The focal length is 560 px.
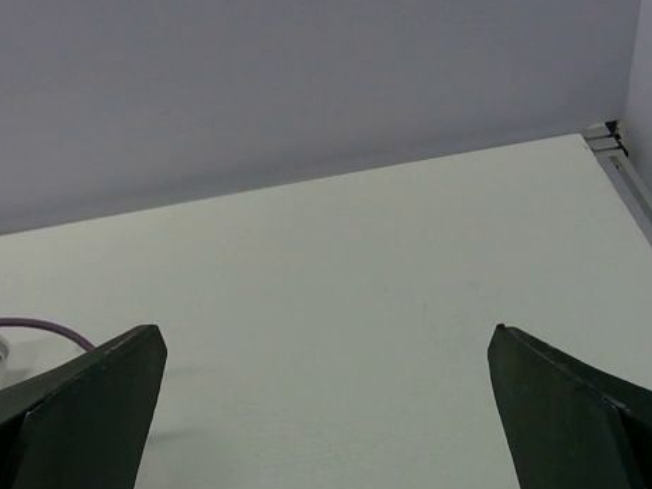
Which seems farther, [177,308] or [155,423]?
[177,308]

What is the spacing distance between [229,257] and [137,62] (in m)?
0.27

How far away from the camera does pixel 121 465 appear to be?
119 millimetres

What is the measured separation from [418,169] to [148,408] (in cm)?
62.0

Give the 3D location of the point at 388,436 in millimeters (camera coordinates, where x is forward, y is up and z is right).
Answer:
(446, -156, 51)

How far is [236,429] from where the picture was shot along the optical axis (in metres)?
0.48

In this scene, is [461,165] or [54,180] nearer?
[461,165]

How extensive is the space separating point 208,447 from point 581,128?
605 millimetres

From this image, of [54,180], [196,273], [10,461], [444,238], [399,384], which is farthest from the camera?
[54,180]

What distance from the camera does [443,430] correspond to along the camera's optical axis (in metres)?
0.44

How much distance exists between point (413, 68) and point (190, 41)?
0.27 metres

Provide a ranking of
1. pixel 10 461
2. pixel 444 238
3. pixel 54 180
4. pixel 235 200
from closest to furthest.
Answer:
pixel 10 461, pixel 444 238, pixel 235 200, pixel 54 180

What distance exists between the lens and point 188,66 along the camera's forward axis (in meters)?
0.69

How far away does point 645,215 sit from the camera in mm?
603

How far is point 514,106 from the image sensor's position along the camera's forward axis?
0.71 metres

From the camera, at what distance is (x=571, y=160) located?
663 millimetres

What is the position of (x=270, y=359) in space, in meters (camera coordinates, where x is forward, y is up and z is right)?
(0.536, -0.112, -0.054)

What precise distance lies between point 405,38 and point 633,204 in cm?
32.1

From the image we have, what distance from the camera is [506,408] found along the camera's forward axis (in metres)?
0.13

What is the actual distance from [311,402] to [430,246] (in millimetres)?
220

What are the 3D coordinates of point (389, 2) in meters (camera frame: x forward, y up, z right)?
(0.632, 0.274, 0.073)

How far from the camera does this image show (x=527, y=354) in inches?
4.68

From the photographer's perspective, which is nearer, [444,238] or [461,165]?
[444,238]
